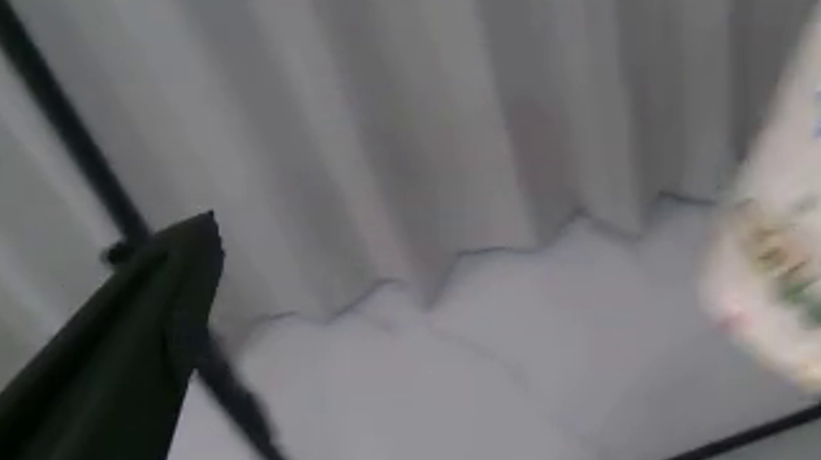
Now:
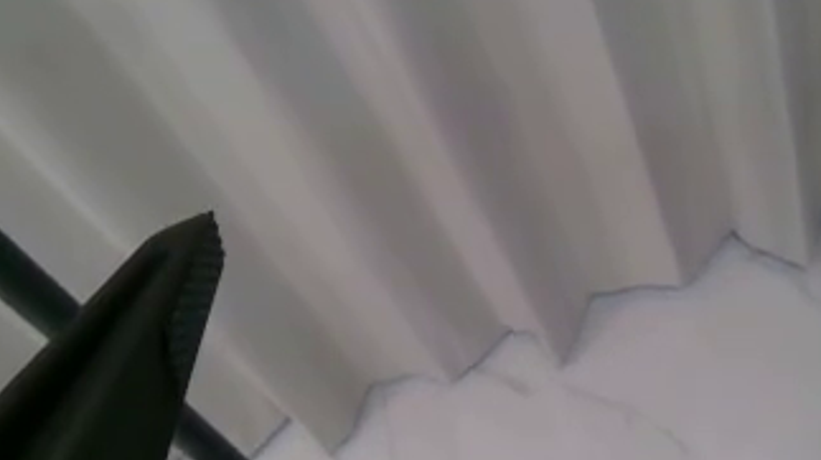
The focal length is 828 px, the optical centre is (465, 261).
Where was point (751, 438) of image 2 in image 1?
[579, 371]
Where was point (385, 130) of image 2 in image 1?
[289, 75]
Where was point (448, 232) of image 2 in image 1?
[336, 177]
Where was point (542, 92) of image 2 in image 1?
[426, 59]
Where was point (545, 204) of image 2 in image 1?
[422, 161]
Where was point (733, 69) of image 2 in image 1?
[583, 59]
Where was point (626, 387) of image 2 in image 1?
[480, 329]
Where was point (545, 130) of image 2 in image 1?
[426, 94]
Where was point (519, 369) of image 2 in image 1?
[389, 313]
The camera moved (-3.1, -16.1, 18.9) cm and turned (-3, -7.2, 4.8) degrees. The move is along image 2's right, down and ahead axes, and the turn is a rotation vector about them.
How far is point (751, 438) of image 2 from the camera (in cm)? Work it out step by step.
Match in image 1: (579, 371)
Lens distortion: small
With the camera's turn undone = (579, 371) rotated by (3, 7.2, -4.8) degrees = (694, 315)
Disparity in y = 315 − 438 = -123 px
Pixels from centre = 315 − 261 = 54 px
Depth = (focal length × move down − pixels from centre × move ahead) / disparity = (828 × (-16.1) − 54 × 18.9) / (-123) = (-13330.8 − 1020.6) / (-123) = -14351.4 / (-123) = 116.7 cm
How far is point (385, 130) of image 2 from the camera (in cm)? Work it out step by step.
Match in image 1: (289, 75)
Lens distortion: small
With the camera's turn undone = (289, 75) rotated by (3, 7.2, -4.8) degrees = (377, 44)
Disparity in y = 44 − 130 = -86 px
Pixels from centre = 44 − 261 = -217 px
Depth = (focal length × move down − pixels from centre × move ahead) / disparity = (828 × (-16.1) − (-217) × 18.9) / (-86) = (-13330.8 − (-4101.3)) / (-86) = -9229.5 / (-86) = 107.3 cm
